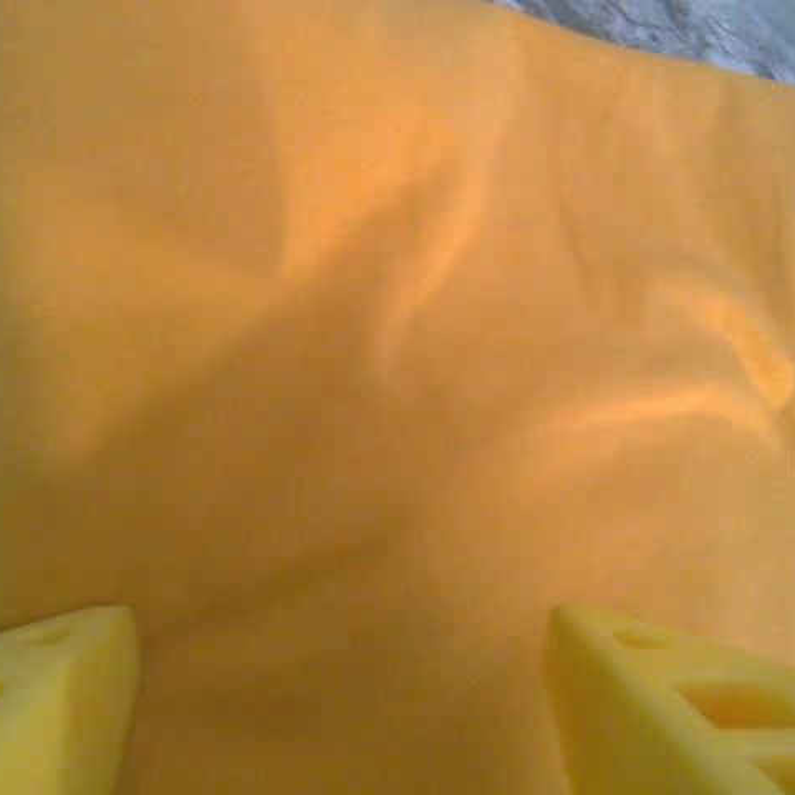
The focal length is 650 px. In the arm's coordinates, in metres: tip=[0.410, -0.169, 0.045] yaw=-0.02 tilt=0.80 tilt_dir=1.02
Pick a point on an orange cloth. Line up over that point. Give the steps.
Orange cloth: at (338, 332)
Where the gripper would land: (279, 625)
Offset right in the image ≈ 0.012 m
Offset up in the image ≈ 0.056 m
Image right, in the arm's axes = (cos(yaw), sin(yaw)) = (cos(-0.02), sin(-0.02)) = (1.000, -0.020)
Image up, in the arm's axes = (-sin(yaw), cos(yaw)) = (0.020, 1.000)
Move = offset right × image right + offset up × image up = 0.012 × (1.000, -0.020) + 0.056 × (0.020, 1.000) = (0.013, 0.056) m
New position = tip + move = (0.410, -0.169) + (0.013, 0.056) = (0.423, -0.113) m
Length of the move = √(0.013² + 0.056²) = 0.057 m
Already lined up (within 0.02 m)? 0.057 ≥ 0.02, so no
